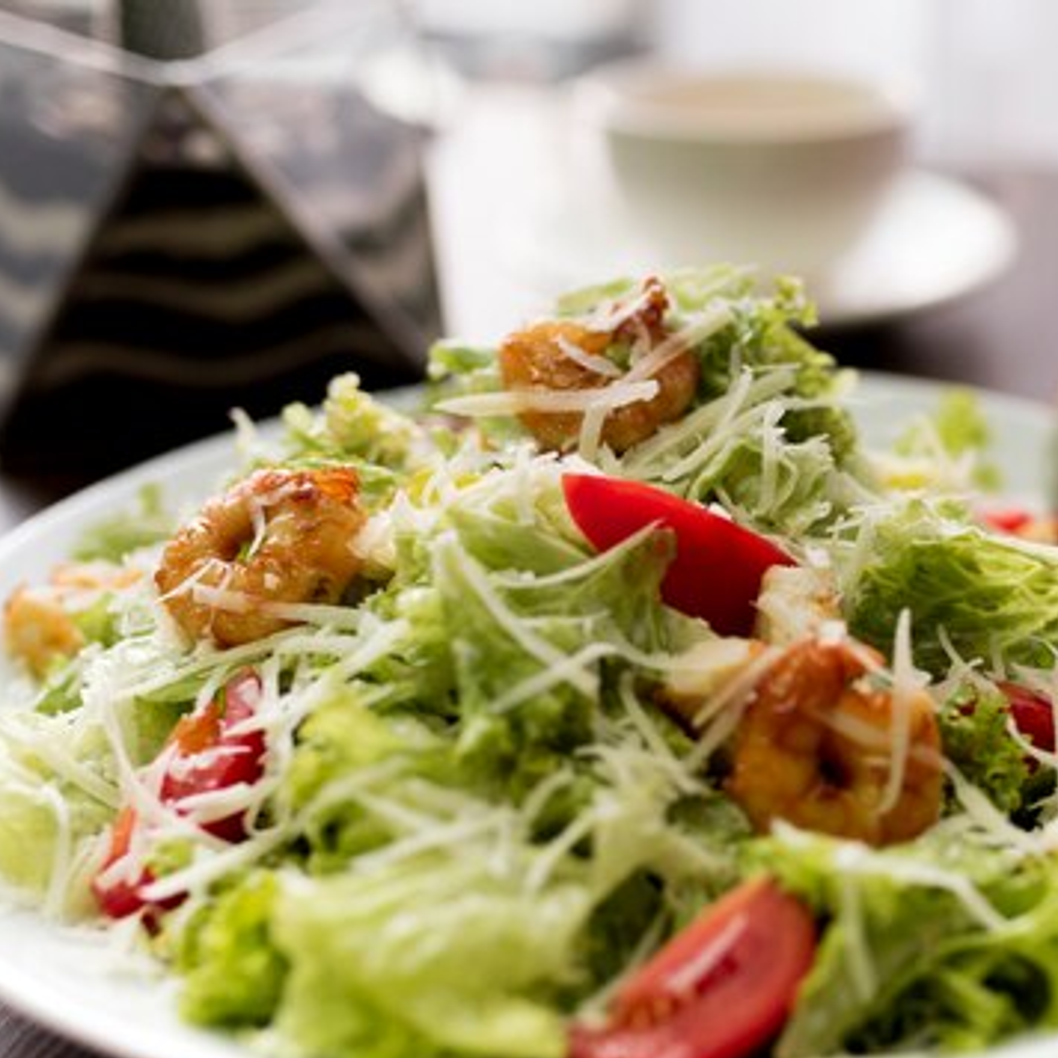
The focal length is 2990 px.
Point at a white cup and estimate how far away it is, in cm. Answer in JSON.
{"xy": [747, 161], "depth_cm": 81.7}
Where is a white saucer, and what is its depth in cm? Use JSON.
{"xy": [845, 295], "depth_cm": 83.6}
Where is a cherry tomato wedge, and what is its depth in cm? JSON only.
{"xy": [188, 777], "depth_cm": 53.0}
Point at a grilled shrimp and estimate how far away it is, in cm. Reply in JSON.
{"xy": [836, 750], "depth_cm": 52.1}
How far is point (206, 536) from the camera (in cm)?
55.3
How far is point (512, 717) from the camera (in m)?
0.516
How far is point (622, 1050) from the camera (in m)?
0.480
